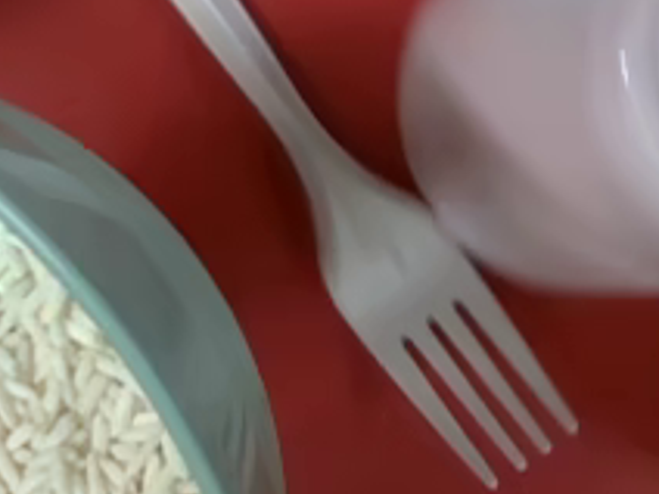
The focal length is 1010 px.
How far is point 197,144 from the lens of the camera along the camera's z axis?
0.196 m

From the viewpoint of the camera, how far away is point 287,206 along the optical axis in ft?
0.653

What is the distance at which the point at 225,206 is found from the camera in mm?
198

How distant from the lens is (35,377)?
11.8 cm

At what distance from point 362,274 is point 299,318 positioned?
0.016m

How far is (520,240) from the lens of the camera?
6.39 inches

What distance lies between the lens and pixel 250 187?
0.198m

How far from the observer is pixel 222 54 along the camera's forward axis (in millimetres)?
191

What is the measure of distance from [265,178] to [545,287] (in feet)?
0.195

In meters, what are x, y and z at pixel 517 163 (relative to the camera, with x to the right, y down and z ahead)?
(0.026, -0.012, 0.140)

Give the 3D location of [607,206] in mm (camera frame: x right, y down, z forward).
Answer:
(35, -5, 129)

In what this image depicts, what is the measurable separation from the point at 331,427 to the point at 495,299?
41 millimetres

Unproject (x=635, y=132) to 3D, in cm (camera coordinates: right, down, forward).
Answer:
(3.6, -1.4, 11.9)

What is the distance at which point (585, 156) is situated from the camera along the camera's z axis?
12.6cm

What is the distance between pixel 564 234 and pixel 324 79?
72 mm

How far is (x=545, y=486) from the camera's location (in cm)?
20.8
